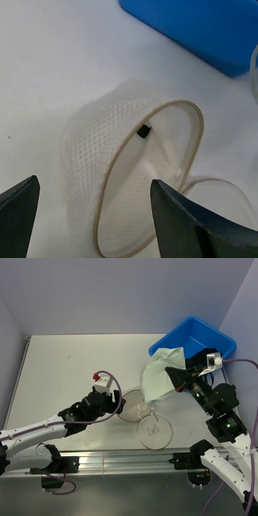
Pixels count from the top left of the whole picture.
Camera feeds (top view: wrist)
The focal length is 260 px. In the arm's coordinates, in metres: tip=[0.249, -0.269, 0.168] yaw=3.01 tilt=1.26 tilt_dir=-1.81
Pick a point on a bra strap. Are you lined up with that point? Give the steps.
Bra strap: pixel (254, 67)
Going straight down, the gripper lands at: (53, 214)
Offset right in the picture ≈ 0.282 m
Offset up in the picture ≈ 0.233 m
Picture right, in the arm's axes = (cos(yaw), sin(yaw)) = (cos(3.01), sin(3.01)) = (-0.991, 0.131)
Picture up, in the arm's axes = (-sin(yaw), cos(yaw)) = (-0.131, -0.991)
Move = offset right × picture right + offset up × picture up = 0.282 × (-0.991, 0.131) + 0.233 × (-0.131, -0.991) = (-0.310, -0.194) m
New position = tip + move = (0.249, -0.269) + (-0.310, -0.194) = (-0.061, -0.463) m
Length of the move = √((-0.310)² + (-0.194)²) = 0.366 m
Lined up (within 0.02 m)? 0.366 ≥ 0.02, so no
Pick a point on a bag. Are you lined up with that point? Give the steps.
Bag: pixel (122, 171)
Going straight down, the gripper lands at: (53, 214)
Offset right in the picture ≈ 0.078 m
Offset up in the picture ≈ 0.055 m
Picture right, in the arm's axes = (cos(yaw), sin(yaw)) = (cos(3.01), sin(3.01)) = (-0.991, 0.131)
Picture up, in the arm's axes = (-sin(yaw), cos(yaw)) = (-0.131, -0.991)
Move = offset right × picture right + offset up × picture up = 0.078 × (-0.991, 0.131) + 0.055 × (-0.131, -0.991) = (-0.085, -0.044) m
New position = tip + move = (0.249, -0.269) + (-0.085, -0.044) = (0.164, -0.313) m
Length of the move = √((-0.085)² + (-0.044)²) = 0.096 m
Lined up (within 0.02 m)? 0.096 ≥ 0.02, so no
